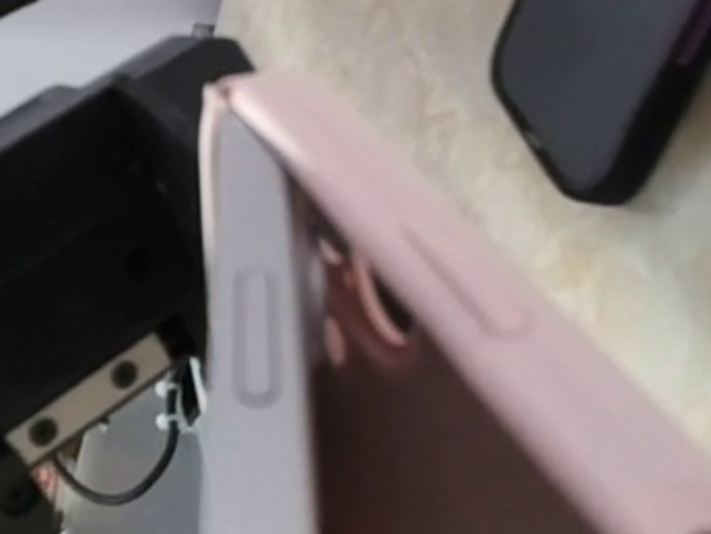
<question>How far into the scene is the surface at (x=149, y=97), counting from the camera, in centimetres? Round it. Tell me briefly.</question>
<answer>The depth of the surface at (x=149, y=97) is 17cm.</answer>
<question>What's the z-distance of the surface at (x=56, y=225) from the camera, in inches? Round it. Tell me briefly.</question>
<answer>Seen from the camera, the surface at (x=56, y=225) lies at a depth of 7in.</answer>
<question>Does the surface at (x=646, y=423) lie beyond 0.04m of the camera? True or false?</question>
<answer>true</answer>
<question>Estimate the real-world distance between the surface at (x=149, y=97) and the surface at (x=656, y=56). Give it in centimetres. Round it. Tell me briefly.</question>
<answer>The estimated distance from the surface at (x=656, y=56) to the surface at (x=149, y=97) is 12cm.</answer>
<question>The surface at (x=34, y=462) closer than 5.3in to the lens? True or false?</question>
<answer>false</answer>
